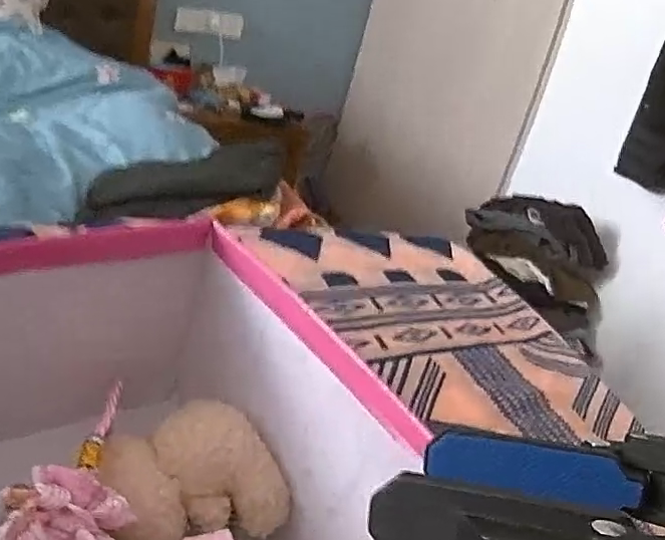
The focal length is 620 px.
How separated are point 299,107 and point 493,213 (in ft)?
3.538

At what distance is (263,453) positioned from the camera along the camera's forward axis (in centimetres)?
23.8

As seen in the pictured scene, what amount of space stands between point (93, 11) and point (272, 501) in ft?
6.116

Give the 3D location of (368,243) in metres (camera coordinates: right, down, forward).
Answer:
(0.034, -0.025, 0.577)

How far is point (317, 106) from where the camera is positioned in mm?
2440

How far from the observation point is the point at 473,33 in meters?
1.918

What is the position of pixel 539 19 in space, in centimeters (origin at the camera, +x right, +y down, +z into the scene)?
(63.5, -79.1, 170.9)

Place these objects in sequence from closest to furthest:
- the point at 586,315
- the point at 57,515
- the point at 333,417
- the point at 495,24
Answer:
the point at 57,515
the point at 333,417
the point at 586,315
the point at 495,24

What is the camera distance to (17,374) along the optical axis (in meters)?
0.232

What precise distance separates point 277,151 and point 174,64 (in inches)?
56.14

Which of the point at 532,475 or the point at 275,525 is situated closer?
the point at 532,475

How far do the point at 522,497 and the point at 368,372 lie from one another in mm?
98

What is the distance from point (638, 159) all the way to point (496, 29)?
0.659m

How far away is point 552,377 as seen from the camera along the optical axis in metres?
0.470

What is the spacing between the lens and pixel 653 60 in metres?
1.425

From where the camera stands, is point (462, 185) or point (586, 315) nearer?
point (586, 315)

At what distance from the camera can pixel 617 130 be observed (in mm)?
1545

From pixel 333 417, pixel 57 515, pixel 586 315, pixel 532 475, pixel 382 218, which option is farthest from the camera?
pixel 382 218

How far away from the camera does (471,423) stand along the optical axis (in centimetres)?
38.1

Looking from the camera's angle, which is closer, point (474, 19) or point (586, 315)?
point (586, 315)

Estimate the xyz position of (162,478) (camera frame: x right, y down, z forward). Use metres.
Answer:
(-0.065, 0.079, 0.221)

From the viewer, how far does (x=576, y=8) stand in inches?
63.06

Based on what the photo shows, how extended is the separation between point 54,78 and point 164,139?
0.498 m
